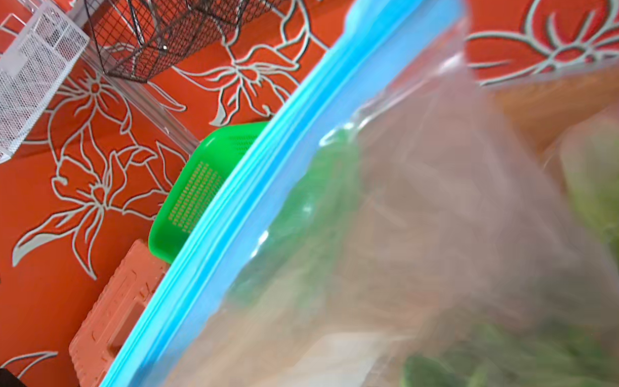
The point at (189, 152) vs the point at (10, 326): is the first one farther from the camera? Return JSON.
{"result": true}

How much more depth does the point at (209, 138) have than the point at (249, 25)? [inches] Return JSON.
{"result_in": 4.2}

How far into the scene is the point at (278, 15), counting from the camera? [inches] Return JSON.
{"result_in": 21.1}

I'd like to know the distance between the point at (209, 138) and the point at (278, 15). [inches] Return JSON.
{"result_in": 9.8}

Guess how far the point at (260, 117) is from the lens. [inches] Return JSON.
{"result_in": 29.4}

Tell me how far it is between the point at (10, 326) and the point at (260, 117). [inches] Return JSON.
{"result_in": 25.9}

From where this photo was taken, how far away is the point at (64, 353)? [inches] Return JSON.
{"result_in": 24.9}

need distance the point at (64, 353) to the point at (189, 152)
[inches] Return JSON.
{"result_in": 22.0}

